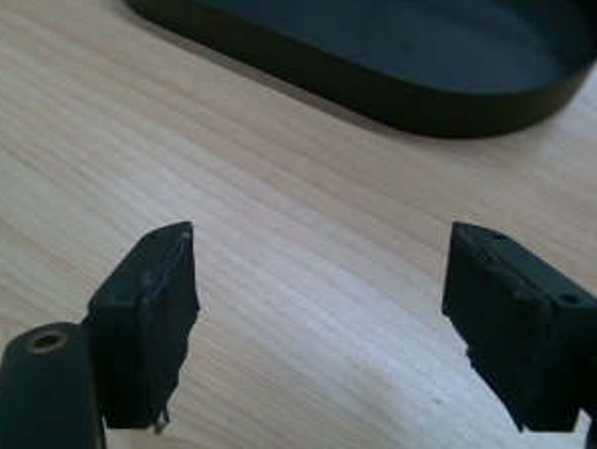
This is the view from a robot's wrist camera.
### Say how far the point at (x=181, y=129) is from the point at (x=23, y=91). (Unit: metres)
0.096 metres

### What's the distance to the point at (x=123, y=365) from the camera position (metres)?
I'd estimate 0.067 metres.

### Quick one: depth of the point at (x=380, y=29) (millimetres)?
240 millimetres or so.

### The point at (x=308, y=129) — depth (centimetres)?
Approximately 21.2 centimetres.

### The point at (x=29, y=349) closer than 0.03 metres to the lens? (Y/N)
N

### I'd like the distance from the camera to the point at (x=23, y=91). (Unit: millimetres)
I'd say 230 millimetres.

